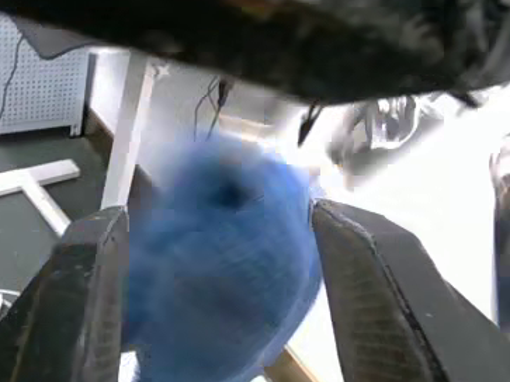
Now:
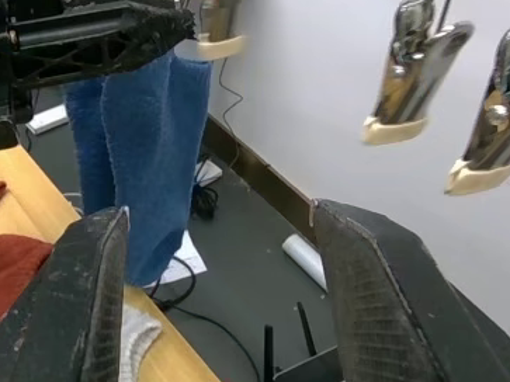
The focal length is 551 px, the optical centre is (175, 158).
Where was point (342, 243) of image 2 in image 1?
on the gripper
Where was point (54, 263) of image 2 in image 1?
on the gripper
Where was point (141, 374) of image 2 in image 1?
out of view
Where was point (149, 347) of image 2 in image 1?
out of view
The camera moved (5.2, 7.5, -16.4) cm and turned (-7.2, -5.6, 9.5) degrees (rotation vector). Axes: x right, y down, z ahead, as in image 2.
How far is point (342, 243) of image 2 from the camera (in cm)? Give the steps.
In image 1: it moves with the camera, so can't triangulate
Depth ≈ 9.0 cm
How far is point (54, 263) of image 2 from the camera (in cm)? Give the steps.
In image 1: it moves with the camera, so can't triangulate
Depth ≈ 7.8 cm
